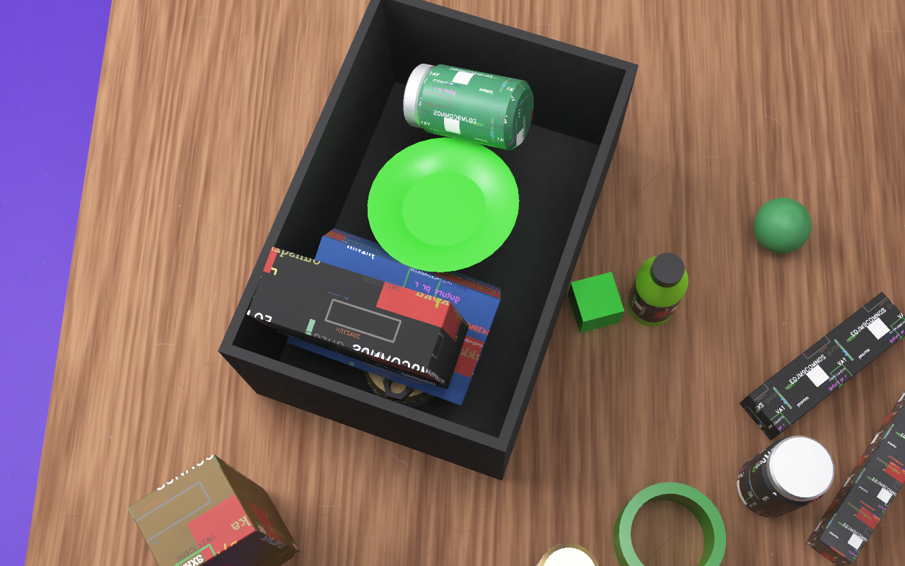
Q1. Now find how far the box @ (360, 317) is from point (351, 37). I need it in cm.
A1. 44.6

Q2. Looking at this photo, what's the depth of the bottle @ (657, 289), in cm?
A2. 102.8

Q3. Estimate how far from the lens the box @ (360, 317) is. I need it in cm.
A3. 89.8

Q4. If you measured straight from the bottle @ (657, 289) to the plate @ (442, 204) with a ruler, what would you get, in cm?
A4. 21.6

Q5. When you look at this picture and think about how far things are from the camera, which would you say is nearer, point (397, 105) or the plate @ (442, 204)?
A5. plate @ (442, 204)

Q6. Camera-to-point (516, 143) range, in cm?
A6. 101.0

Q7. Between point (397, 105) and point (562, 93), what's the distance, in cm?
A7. 19.6

